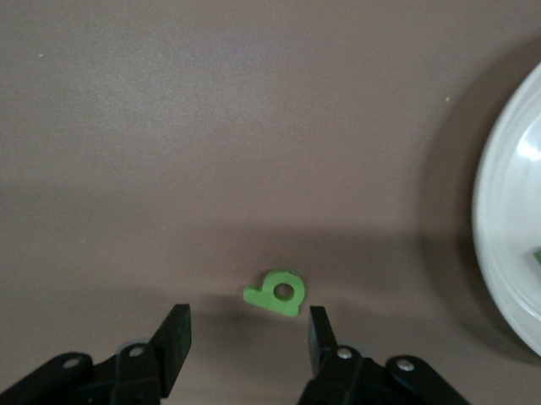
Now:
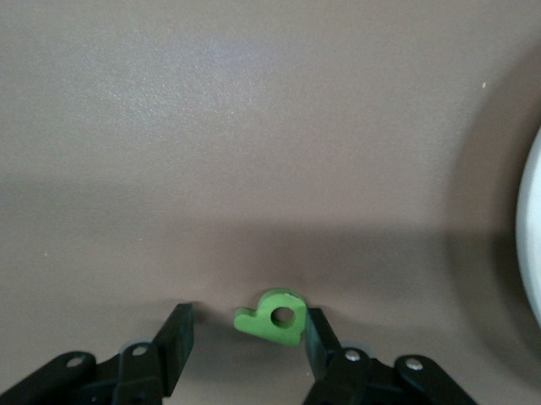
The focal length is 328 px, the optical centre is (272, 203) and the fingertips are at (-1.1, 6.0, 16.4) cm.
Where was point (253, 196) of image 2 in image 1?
[257, 192]
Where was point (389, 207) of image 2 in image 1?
[371, 202]
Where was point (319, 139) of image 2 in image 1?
[312, 143]
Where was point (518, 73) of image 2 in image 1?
[475, 90]
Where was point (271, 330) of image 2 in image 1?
[274, 302]
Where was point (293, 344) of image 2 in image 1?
[292, 314]
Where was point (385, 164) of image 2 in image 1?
[367, 164]
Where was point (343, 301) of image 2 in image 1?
[336, 290]
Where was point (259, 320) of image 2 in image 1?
[263, 294]
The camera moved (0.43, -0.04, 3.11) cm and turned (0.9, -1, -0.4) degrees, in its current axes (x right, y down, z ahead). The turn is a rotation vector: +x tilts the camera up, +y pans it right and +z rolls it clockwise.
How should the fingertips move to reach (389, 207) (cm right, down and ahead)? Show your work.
Match in image 1: (371, 202)
Lens distortion: small, but there's too little parallax to triangulate reliably
Estimated depth ≈ 15.3 cm
Right of the camera = (x - centre x) × depth / focal length = (389 - 272) × 15.3 / 328 = 5.5 cm
Down from the camera = (y - centre y) × depth / focal length = (207 - 203) × 15.3 / 328 = 0.2 cm
Offset = (right, down, depth) - fingertips = (5.5, 0.2, 15.3) - (-1.1, 6.0, 16.4) = (6.6, -5.8, -1.1) cm
Between the fingers? no
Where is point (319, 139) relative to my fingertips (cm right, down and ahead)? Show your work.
Match in image 1: (312, 143)
Lens distortion: small
Corrected for the turn = (312, 143) rotated by (-0.9, 1, 0.4) degrees = (318, 148)
Parallax in y = 148 - 139 = 9 px, too small to triangulate
Estimated depth ≈ 15.1 cm
Right of the camera = (x - centre x) × depth / focal length = (319 - 272) × 15.1 / 328 = 2.2 cm
Down from the camera = (y - centre y) × depth / focal length = (139 - 203) × 15.1 / 328 = -2.9 cm
Offset = (right, down, depth) - fingertips = (2.2, -2.9, 15.1) - (-1.1, 6.0, 16.4) = (3.3, -8.9, -1.3) cm
Between the fingers? no
